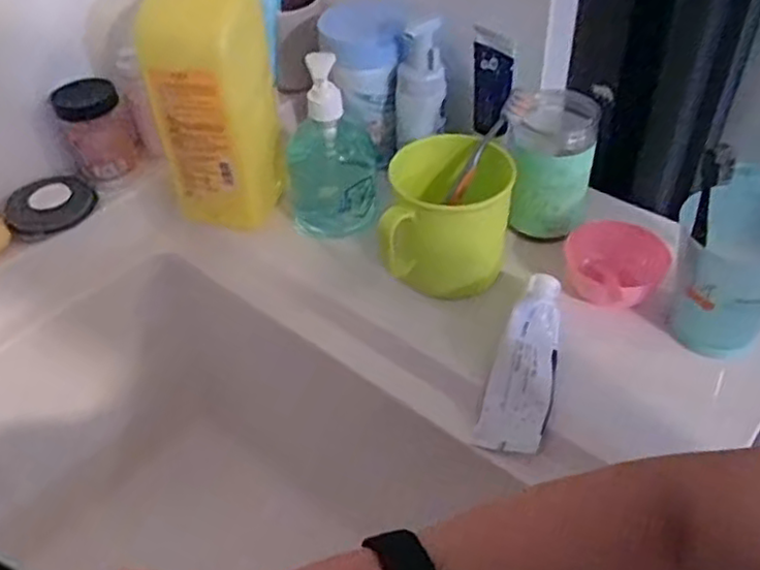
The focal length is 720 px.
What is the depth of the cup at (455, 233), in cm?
61.6
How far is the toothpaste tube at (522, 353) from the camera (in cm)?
56.6
